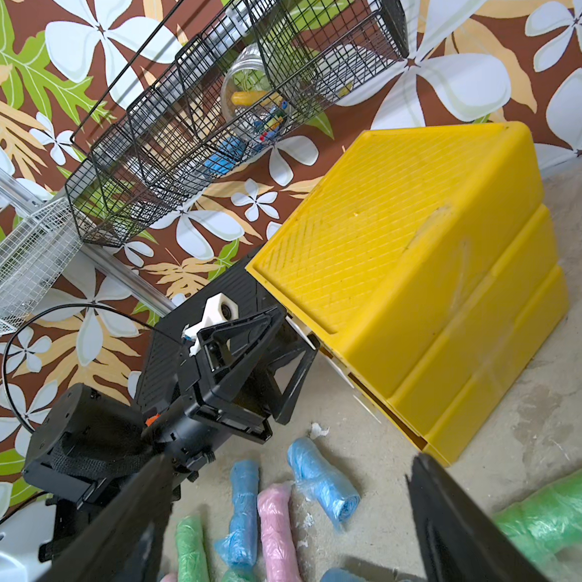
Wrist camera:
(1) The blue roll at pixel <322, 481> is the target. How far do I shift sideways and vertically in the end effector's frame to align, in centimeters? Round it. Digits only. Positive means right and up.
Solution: (4, -27)
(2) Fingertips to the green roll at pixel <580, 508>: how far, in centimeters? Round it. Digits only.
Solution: 28
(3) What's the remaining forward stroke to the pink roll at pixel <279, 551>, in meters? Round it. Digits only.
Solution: 0.14
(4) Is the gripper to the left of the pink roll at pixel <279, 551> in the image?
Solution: no
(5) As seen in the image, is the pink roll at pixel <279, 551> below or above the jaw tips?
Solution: below
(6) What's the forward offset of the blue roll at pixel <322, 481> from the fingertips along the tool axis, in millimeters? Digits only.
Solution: 181
